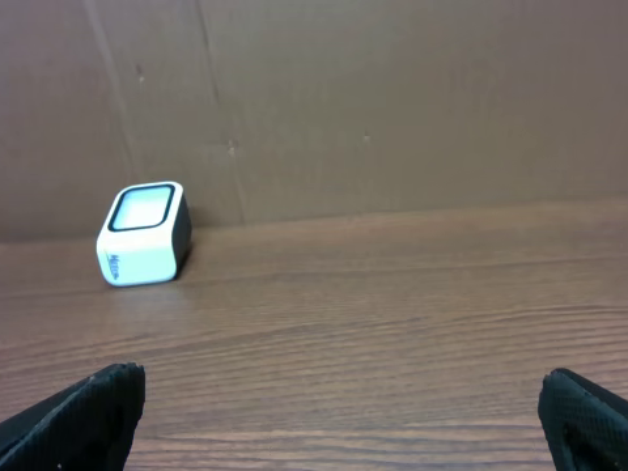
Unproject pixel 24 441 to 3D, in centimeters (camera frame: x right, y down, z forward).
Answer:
(-4.3, 3.1, 6.5)

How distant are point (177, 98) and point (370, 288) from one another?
0.371m

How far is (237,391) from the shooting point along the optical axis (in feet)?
1.134

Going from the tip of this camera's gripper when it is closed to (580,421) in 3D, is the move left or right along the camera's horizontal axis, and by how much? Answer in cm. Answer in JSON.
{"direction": "right", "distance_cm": 4.4}

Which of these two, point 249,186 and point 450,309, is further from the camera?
point 249,186

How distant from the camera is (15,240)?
2.336 ft

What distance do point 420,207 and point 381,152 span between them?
10.6 cm

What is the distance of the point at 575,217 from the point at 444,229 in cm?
17.6

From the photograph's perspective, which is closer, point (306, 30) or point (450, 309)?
point (450, 309)

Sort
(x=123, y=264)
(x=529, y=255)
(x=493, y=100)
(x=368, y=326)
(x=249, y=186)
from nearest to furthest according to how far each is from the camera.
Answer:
(x=368, y=326) < (x=529, y=255) < (x=123, y=264) < (x=493, y=100) < (x=249, y=186)

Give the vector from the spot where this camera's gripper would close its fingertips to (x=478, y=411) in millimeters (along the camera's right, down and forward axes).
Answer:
(112, 91, 201)

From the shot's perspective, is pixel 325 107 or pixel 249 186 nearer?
pixel 325 107

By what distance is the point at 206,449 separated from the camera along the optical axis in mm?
301

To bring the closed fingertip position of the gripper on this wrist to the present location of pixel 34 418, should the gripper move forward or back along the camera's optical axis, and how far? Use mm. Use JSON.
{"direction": "back", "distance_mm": 24}

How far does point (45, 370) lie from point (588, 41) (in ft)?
2.332

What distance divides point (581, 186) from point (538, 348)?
37.2 centimetres

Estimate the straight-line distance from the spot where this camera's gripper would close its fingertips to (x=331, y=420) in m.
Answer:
0.235

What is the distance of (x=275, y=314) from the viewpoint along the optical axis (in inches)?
17.13

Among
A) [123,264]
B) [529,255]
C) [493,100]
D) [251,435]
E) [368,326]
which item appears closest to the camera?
[251,435]

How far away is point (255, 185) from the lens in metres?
0.637

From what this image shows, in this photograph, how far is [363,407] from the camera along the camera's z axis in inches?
12.35

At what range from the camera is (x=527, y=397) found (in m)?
0.300

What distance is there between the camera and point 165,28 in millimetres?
548

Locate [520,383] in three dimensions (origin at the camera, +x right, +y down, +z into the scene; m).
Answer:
(0.157, 0.113, 0.312)

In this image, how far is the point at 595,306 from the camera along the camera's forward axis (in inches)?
14.93

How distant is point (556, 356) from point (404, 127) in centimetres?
36.0

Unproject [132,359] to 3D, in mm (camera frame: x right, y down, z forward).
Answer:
(-166, 114, 401)
